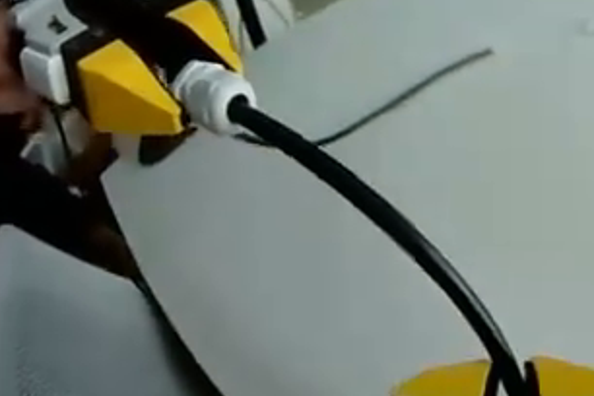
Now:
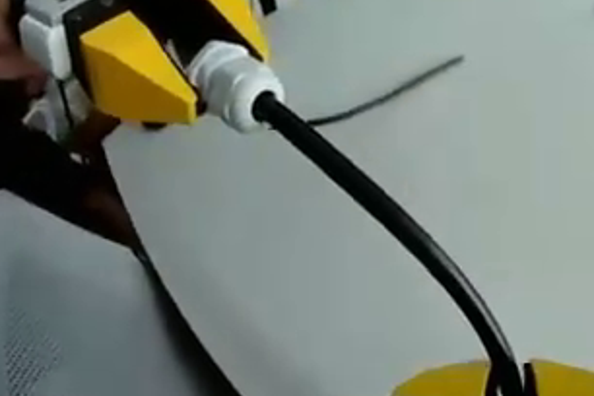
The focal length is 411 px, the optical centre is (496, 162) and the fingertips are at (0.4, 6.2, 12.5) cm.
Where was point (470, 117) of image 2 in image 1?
[457, 134]
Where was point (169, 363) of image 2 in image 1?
[170, 388]
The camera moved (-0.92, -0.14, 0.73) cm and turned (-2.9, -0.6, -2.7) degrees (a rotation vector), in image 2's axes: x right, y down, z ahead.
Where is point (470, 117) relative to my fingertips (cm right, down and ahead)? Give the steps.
Same point in image 1: (457, 134)
Lens distortion: small
With the camera's turn undone = (457, 134) rotated by (2.9, 0.6, 2.7) degrees = (463, 111)
Parallax in x = 463 - 470 = -7 px, too small to triangulate
Estimated depth ~ 36.9 cm
Right of the camera = (x - centre x) * depth / focal length = (470 - 496) * 36.9 / 411 = -2.3 cm
Down from the camera = (y - centre y) * depth / focal length = (117 - 162) * 36.9 / 411 = -4.0 cm
From the fingertips = (right, down, depth) - fingertips = (-2.3, -4.0, 36.9) - (0.4, 6.2, 12.5) = (-2.7, -10.2, 24.4) cm
Between the fingers? no
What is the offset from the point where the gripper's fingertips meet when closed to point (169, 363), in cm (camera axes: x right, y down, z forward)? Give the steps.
Same point in image 1: (170, 388)
Lens distortion: too large to triangulate
Estimated depth ~ 19.9 cm
Right of the camera ~ -23.6 cm
Down from the camera ~ 14.6 cm
From the fingertips = (right, down, depth) - fingertips = (-23.6, 14.6, 19.9) - (0.4, 6.2, 12.5) = (-24.0, 8.4, 7.4) cm
Between the fingers? no
